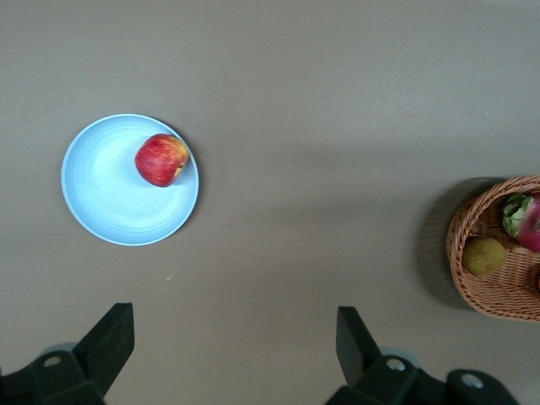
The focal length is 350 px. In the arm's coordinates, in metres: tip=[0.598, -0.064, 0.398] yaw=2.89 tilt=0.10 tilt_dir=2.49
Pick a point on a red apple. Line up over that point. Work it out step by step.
Red apple: at (162, 158)
Going straight down, the gripper lands at: (228, 202)
Error right in the picture ≈ -0.087 m
Error up in the picture ≈ 0.074 m
Picture right, in the arm's axes = (cos(yaw), sin(yaw)) = (cos(2.89), sin(2.89)) = (-0.969, 0.249)
Picture up, in the arm's axes = (-sin(yaw), cos(yaw)) = (-0.249, -0.969)
Move = error right × picture right + error up × picture up = -0.087 × (-0.969, 0.249) + 0.074 × (-0.249, -0.969) = (0.066, -0.093) m
New position = tip + move = (0.598, -0.064) + (0.066, -0.093) = (0.664, -0.157) m
Distance to move = √(0.066² + (-0.093)²) = 0.114 m
Lined up before the move (within 0.02 m)? 0.114 ≥ 0.02, so no
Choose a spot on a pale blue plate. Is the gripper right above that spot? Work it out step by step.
Pale blue plate: at (112, 200)
Going straight down, the gripper lands at: (228, 202)
Error right in the picture ≈ -0.179 m
Error up in the picture ≈ 0.010 m
Picture right, in the arm's axes = (cos(yaw), sin(yaw)) = (cos(2.89), sin(2.89)) = (-0.969, 0.249)
Picture up, in the arm's axes = (-sin(yaw), cos(yaw)) = (-0.249, -0.969)
Move = error right × picture right + error up × picture up = -0.179 × (-0.969, 0.249) + 0.010 × (-0.249, -0.969) = (0.171, -0.054) m
New position = tip + move = (0.598, -0.064) + (0.171, -0.054) = (0.769, -0.118) m
Distance to move = √(0.171² + (-0.054)²) = 0.179 m
Lined up (within 0.02 m)? 0.179 ≥ 0.02, so no
